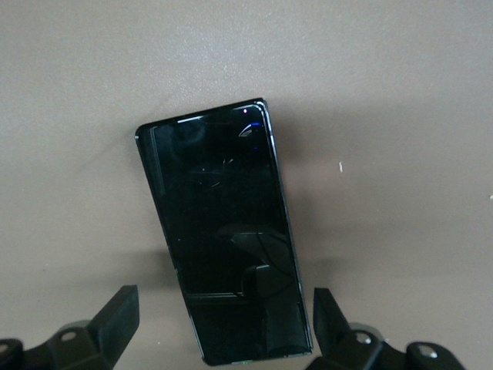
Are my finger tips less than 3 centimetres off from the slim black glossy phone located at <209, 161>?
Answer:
no
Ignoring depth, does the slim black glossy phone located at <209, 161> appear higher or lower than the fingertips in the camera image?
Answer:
higher
